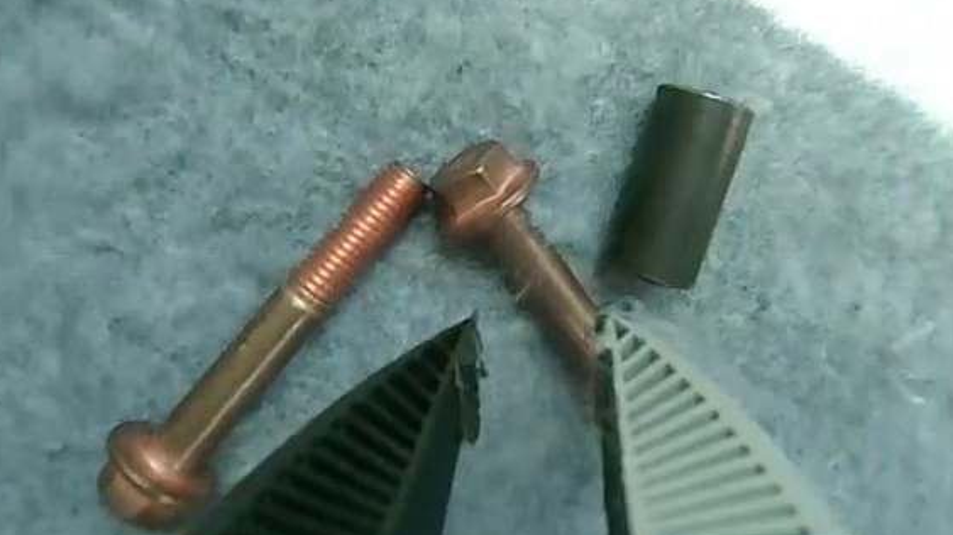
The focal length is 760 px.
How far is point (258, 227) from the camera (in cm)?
13.6
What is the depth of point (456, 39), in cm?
13.8
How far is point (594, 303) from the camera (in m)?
0.149
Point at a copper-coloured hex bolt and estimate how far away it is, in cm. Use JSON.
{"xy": [481, 188], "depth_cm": 13.0}
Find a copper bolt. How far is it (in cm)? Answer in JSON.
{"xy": [158, 478], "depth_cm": 12.5}
